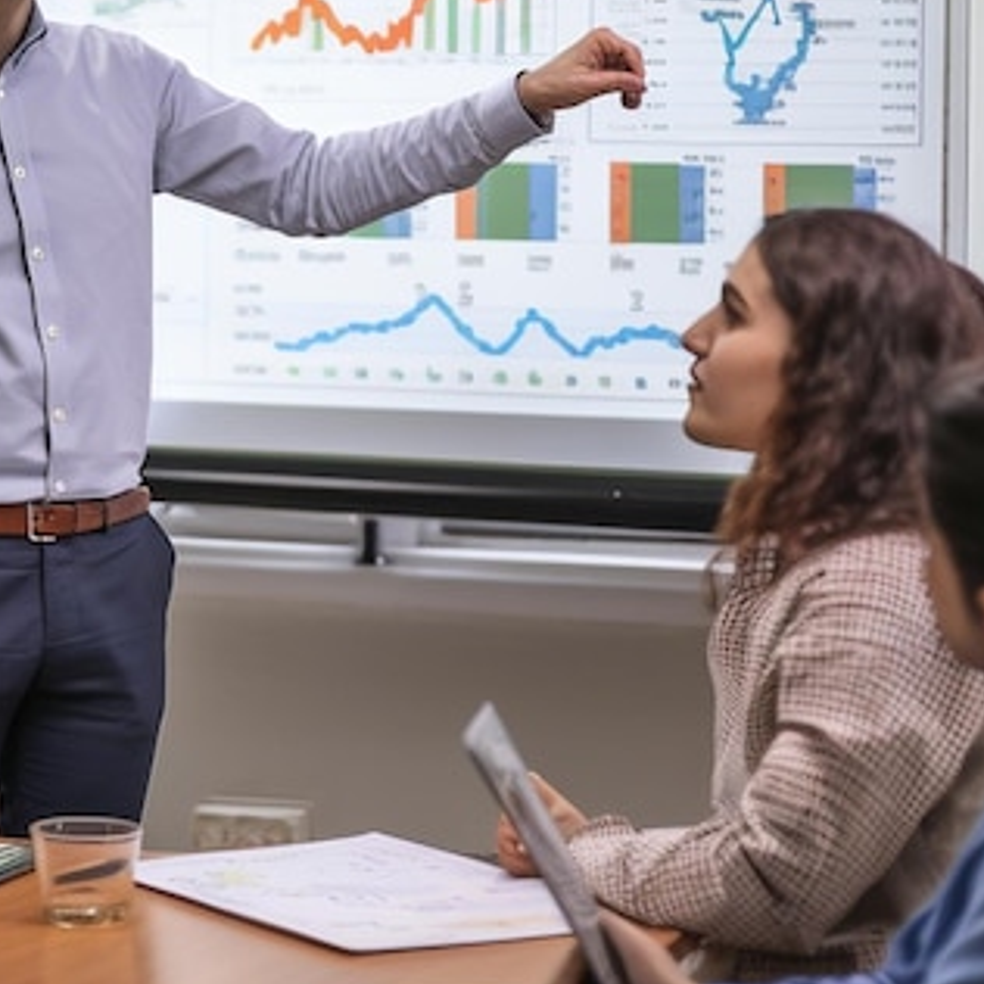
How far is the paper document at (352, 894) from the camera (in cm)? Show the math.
Edge pixels: (137, 867), (567, 934)
Real size ≈ 35.8 cm
Size in pixels = sqrt((567 - 137)^2 + (934 - 867)^2) = 435 px
Focal length ≈ 2910 px
Depth = focal length * real size / size in pixels = 2910 * 35.8 / 435 = 239.5 cm
